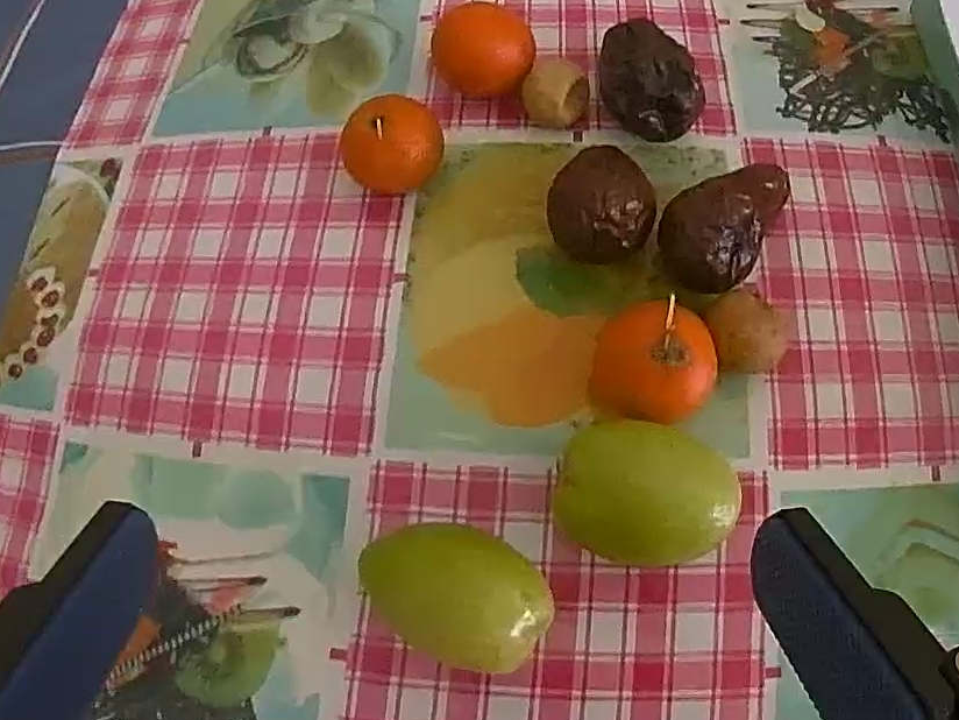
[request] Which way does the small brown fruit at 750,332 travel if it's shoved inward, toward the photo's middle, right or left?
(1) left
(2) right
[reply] (1)
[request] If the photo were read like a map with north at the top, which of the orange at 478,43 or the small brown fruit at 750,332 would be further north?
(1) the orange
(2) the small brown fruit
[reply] (1)
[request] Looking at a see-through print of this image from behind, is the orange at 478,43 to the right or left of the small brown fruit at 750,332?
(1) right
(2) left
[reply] (1)
